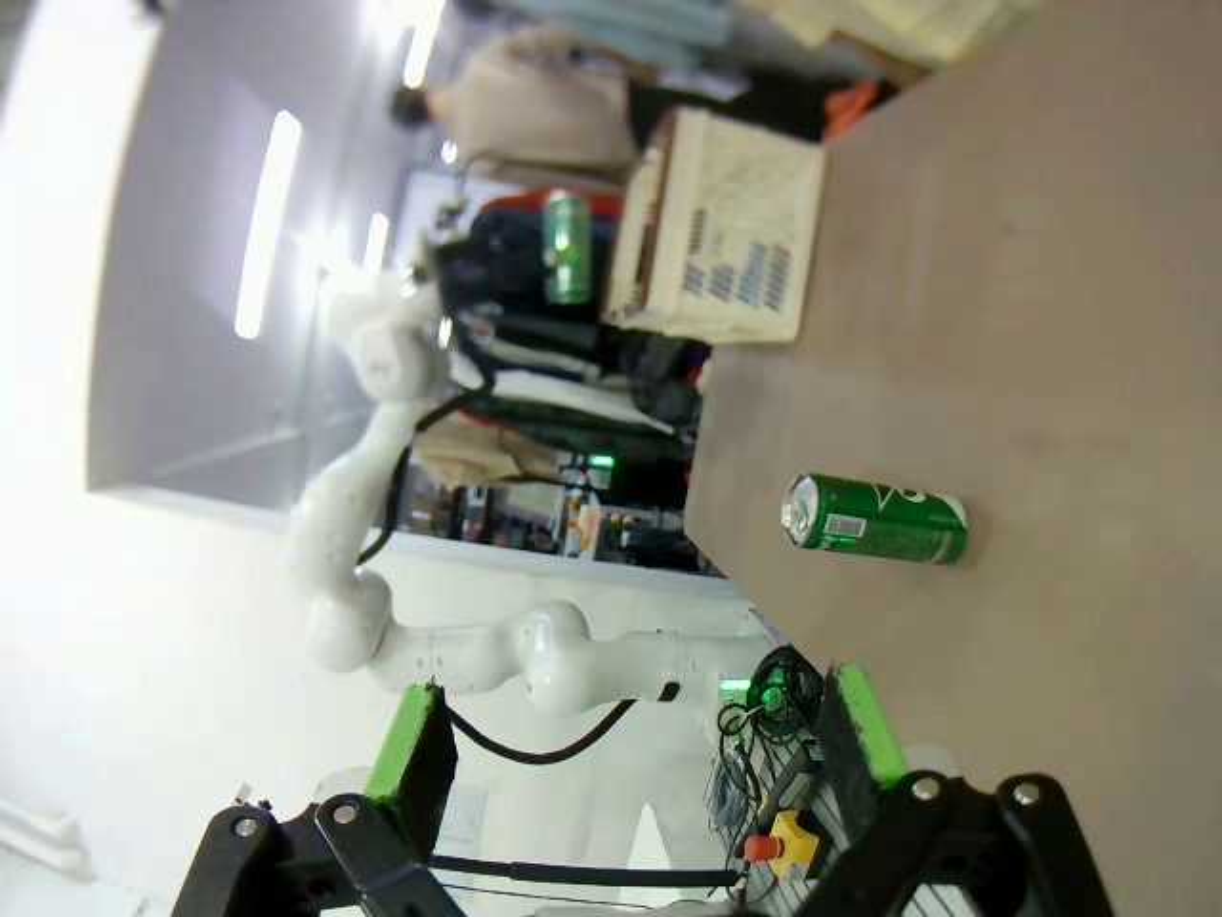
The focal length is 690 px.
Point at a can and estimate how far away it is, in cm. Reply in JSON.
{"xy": [829, 514], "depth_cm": 43.1}
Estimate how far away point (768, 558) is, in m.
0.81
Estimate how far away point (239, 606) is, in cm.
174.0
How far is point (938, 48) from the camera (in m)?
0.54
